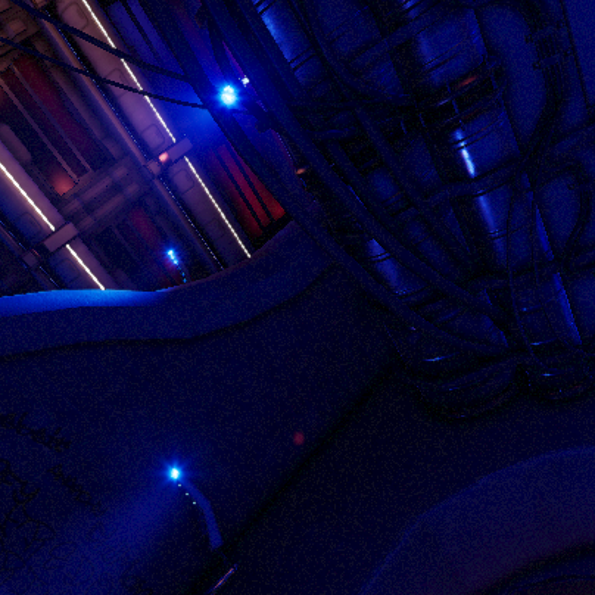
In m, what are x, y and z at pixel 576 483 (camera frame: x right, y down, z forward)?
(4.30, 2.95, 7.53)

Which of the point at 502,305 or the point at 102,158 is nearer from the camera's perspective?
the point at 502,305

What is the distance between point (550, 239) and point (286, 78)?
4545mm

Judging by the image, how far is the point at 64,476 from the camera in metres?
6.92

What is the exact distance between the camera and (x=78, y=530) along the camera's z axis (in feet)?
23.1

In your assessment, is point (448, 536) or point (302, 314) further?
point (302, 314)

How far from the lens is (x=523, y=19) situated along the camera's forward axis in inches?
243

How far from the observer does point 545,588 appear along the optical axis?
8095 millimetres

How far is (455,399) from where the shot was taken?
8563 mm

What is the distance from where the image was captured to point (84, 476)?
711 centimetres

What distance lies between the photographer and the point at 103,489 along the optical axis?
7286 mm

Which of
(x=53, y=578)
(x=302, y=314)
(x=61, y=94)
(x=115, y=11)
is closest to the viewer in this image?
(x=53, y=578)

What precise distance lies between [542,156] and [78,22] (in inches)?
516

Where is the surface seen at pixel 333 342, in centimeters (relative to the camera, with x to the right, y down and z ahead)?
(73, 102, 1015)

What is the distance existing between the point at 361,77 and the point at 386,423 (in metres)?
6.20

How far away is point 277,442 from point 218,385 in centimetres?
187

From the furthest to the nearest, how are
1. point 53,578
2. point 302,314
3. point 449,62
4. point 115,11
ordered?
point 115,11 → point 302,314 → point 53,578 → point 449,62

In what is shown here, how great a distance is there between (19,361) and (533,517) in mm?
8619

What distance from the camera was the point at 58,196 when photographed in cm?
1416

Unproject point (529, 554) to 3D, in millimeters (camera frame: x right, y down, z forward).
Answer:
(4048, 4551, 8232)

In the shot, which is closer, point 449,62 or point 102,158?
point 449,62

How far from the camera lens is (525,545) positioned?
26.7ft

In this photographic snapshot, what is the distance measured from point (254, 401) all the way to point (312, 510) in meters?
2.33
